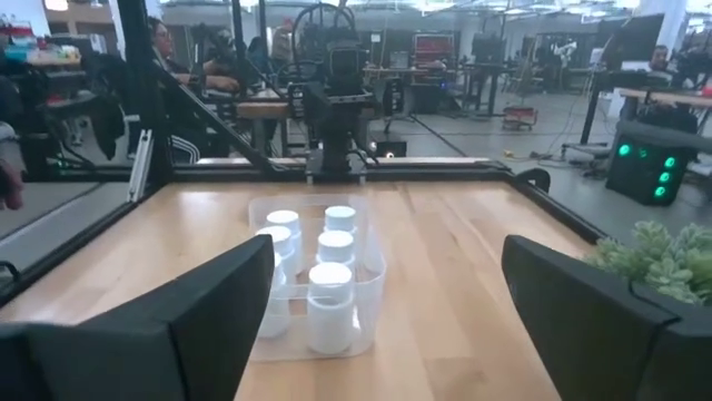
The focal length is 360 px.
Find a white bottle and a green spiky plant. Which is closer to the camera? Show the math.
White bottle: pixel (329, 296), depth ≈ 29.0 cm
Green spiky plant: pixel (665, 263), depth ≈ 21.3 cm
Depths: 21.3 < 29.0
Closer: green spiky plant
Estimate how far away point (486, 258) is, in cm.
47.0
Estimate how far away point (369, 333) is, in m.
0.32
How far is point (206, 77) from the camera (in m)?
2.05
